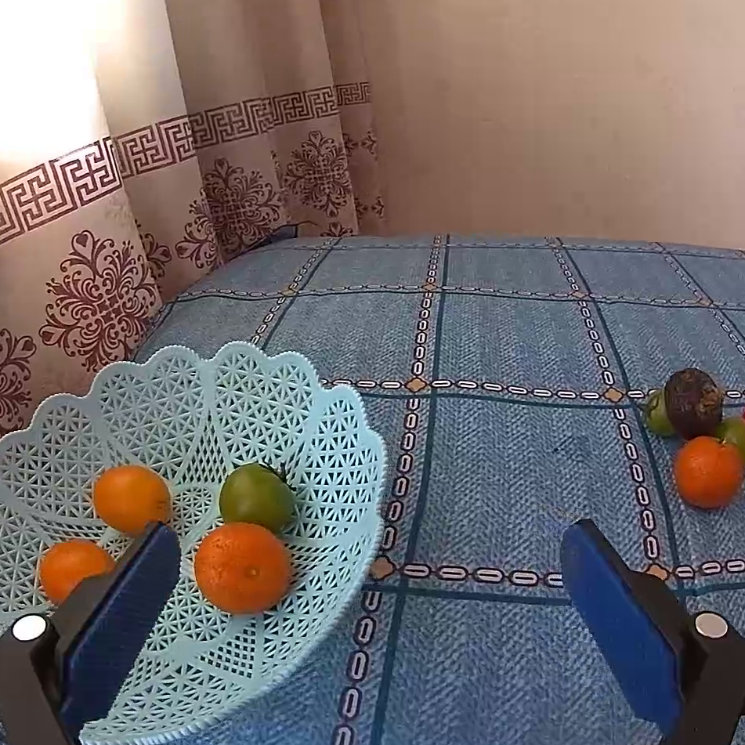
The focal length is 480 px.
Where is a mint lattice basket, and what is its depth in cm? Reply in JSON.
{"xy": [190, 417], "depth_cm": 26.5}
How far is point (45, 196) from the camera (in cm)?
30.2
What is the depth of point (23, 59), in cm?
24.9
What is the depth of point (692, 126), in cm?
78.1
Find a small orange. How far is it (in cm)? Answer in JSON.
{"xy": [708, 467], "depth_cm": 18.7}
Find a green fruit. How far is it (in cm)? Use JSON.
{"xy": [255, 495], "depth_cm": 20.7}
